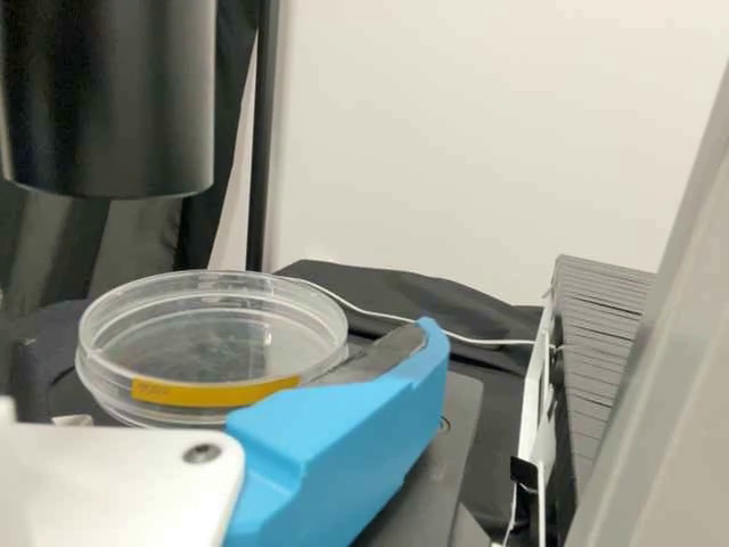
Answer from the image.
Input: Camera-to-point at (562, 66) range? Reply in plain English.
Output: Its depth is about 68.2 centimetres.
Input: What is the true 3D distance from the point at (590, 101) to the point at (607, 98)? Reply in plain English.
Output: Looks like 2.1 centimetres.
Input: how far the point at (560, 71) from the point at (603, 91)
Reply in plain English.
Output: They're about 6.1 centimetres apart.
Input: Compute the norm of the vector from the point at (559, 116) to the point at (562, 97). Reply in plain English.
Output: It's about 2.5 centimetres.
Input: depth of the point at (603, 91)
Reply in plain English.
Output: The depth is 67.7 centimetres.
